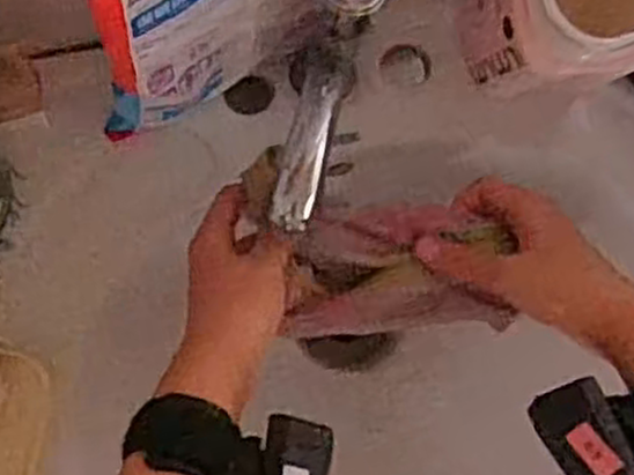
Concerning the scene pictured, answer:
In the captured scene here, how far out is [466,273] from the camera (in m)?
0.50

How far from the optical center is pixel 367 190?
2.004 ft

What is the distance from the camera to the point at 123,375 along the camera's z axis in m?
0.56

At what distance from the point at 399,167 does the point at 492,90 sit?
0.08 m

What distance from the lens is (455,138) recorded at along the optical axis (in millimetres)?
617

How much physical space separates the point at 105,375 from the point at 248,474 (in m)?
0.17

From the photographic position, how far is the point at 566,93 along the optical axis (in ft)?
2.01

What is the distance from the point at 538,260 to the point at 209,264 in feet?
0.56

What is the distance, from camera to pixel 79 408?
1.796 feet

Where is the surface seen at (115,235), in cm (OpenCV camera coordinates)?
(-12.9, -0.2, 56.9)

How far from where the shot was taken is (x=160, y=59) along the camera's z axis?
464 mm

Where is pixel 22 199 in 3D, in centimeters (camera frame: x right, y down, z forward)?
(-18.5, -2.4, 55.4)

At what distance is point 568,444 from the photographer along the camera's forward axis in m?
0.45

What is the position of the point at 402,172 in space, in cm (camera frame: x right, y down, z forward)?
(5.4, -4.4, 61.5)

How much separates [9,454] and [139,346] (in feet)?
0.32

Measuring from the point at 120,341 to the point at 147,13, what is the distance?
9.06 inches

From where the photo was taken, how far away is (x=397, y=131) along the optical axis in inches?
24.11
